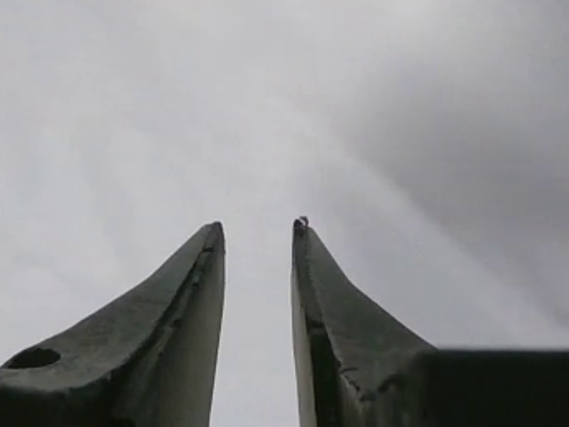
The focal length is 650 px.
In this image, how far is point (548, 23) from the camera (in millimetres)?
172

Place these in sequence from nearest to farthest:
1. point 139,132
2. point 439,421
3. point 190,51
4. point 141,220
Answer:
point 439,421, point 190,51, point 139,132, point 141,220

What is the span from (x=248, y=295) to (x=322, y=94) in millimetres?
89

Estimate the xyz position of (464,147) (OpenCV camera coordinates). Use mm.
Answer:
(55, -20, 198)

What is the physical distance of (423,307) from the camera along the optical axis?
23.7 cm

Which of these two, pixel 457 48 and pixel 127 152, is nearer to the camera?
pixel 457 48

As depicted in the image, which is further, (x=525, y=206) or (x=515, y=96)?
(x=525, y=206)

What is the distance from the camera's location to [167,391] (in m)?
0.093

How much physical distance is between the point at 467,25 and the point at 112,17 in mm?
105

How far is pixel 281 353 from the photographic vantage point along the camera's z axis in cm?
26.3

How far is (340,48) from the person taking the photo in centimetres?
18.7

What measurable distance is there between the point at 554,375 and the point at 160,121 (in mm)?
190

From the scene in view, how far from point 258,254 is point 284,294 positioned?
0.065 feet

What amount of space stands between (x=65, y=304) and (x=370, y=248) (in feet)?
0.427

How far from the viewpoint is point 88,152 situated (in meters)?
0.224

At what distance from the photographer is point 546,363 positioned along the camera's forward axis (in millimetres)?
35

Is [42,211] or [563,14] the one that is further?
[42,211]

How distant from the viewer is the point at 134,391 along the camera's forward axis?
0.074 m

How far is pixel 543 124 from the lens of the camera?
18.9 centimetres

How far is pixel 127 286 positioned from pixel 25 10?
0.365 feet

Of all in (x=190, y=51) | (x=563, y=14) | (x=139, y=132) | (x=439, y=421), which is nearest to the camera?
(x=439, y=421)

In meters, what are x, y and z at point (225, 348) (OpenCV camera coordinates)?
(-0.024, 0.054, 0.267)

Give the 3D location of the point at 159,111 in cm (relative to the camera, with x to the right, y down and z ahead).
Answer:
(-4.1, -3.4, 21.0)
